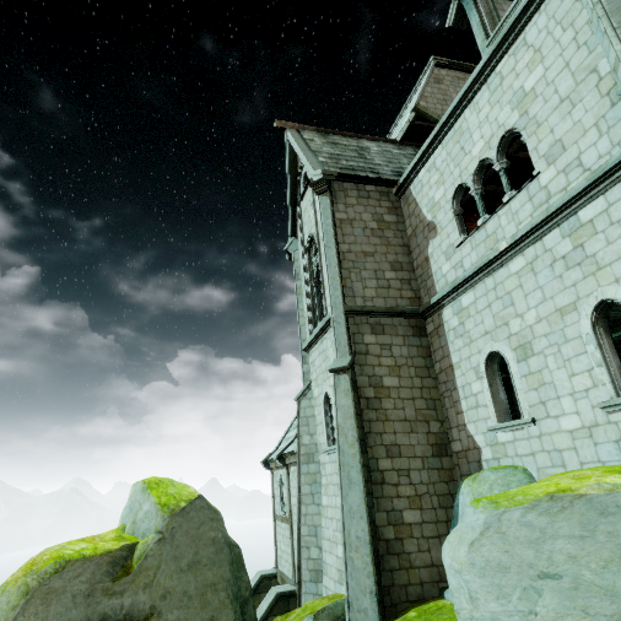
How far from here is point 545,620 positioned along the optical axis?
522 cm

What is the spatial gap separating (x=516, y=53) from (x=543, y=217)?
4.67 m

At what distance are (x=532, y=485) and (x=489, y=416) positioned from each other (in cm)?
339

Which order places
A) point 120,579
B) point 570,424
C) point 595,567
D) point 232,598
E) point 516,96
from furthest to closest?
point 516,96 → point 570,424 → point 232,598 → point 120,579 → point 595,567

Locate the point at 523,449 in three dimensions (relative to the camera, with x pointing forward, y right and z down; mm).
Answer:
(9653, 5121, 3405)

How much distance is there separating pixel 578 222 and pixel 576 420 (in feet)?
13.6

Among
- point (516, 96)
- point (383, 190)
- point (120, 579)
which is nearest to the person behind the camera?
point (120, 579)

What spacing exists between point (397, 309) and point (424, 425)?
386 cm

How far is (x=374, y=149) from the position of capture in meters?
19.3

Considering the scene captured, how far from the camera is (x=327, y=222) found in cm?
1453

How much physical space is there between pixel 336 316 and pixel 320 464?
5677 millimetres

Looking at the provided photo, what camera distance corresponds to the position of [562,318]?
8992mm

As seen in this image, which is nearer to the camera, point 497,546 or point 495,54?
point 497,546

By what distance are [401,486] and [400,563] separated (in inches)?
76.9

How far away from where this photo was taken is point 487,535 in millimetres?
6273

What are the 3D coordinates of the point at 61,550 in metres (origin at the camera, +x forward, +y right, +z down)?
(5.84, -4.05, 3.91)

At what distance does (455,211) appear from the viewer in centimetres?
1282

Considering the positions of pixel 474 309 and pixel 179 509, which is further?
pixel 474 309

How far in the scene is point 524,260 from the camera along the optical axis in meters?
10.1

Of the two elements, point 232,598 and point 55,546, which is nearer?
point 55,546

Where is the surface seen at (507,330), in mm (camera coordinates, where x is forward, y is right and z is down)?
(10425, 5004, 564)

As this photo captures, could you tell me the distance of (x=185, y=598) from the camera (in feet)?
20.6

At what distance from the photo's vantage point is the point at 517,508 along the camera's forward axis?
6306 millimetres
